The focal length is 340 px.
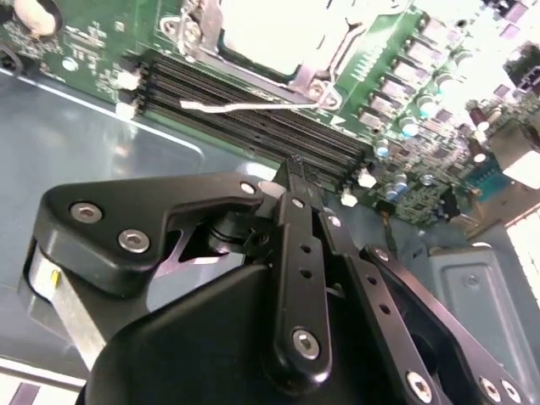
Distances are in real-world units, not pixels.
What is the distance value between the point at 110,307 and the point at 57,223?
20 millimetres

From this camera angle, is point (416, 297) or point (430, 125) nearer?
point (416, 297)

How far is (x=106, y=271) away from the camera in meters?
0.07

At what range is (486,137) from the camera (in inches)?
7.49

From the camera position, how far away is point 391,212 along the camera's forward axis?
24.5cm

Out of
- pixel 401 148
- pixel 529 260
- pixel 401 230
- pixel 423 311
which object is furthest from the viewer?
pixel 401 230

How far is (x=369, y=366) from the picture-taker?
2.79 inches

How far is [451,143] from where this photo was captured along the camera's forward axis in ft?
0.65

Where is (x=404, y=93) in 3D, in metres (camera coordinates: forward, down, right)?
(0.178, -0.058, 0.071)

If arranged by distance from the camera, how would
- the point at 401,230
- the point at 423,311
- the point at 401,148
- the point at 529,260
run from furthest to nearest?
1. the point at 401,230
2. the point at 401,148
3. the point at 529,260
4. the point at 423,311

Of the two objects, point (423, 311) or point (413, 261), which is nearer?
point (423, 311)

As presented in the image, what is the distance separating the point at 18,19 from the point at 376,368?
234 millimetres

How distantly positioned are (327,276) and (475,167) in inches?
6.13

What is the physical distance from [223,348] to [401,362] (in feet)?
0.12

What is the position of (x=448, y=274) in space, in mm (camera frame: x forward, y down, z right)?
(188, 40, 100)

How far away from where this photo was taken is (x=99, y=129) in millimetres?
198

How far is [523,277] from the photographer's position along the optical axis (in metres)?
0.17

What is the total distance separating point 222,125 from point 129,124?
0.06 metres

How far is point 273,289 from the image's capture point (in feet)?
0.25

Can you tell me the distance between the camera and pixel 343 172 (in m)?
0.22

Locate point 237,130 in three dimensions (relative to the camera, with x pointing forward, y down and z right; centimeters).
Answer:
(21.0, -4.5, -2.0)

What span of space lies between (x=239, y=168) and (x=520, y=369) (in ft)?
0.58
